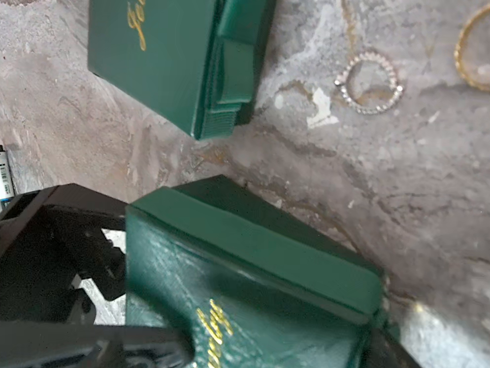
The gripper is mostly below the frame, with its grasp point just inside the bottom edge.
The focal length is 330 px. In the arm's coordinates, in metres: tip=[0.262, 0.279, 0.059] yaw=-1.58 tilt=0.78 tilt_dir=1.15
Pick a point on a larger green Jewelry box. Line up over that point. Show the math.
Larger green Jewelry box: at (234, 274)
Where the gripper would land: (268, 337)
Gap right in the picture ≈ -0.011 m
Gap up in the picture ≈ 0.017 m
Picture right, in the arm's axes = (cos(yaw), sin(yaw)) = (cos(-1.58), sin(-1.58)) = (-0.009, -1.000)
Picture up, in the arm's axes = (-sin(yaw), cos(yaw)) = (1.000, -0.009)
Move = gap right × picture right + gap up × picture up = -0.011 × (-0.009, -1.000) + 0.017 × (1.000, -0.009) = (0.017, 0.011) m
New position = tip + move = (0.262, 0.279) + (0.017, 0.011) = (0.279, 0.290) m
Distance to move = √(0.017² + 0.011²) = 0.02025 m
Already lined up (within 0.02 m)? 0.02025 ≥ 0.02, so no
